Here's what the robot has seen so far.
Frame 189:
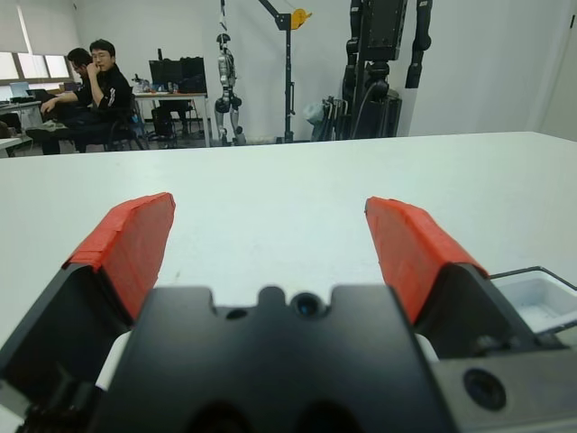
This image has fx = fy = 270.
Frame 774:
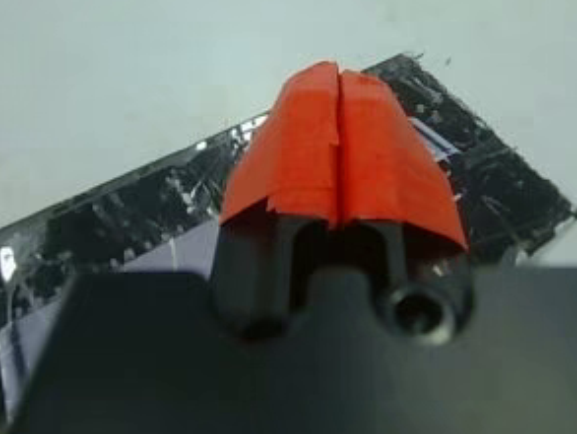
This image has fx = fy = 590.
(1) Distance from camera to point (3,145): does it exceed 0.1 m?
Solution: yep
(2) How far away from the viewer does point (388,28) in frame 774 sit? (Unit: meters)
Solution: 0.196
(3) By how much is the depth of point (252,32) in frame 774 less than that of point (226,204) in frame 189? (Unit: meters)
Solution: 0.192
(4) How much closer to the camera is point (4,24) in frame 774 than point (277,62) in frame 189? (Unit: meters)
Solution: 2.597
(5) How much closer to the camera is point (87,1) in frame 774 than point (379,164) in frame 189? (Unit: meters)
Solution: 0.365
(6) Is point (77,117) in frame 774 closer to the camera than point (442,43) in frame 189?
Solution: yep
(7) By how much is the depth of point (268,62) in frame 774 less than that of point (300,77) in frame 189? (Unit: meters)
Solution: 2.677
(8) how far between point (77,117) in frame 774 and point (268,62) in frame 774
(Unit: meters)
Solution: 0.057
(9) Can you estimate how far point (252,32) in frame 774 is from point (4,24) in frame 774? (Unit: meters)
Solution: 0.070
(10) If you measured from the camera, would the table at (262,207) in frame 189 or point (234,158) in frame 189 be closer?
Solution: table at (262,207) in frame 189
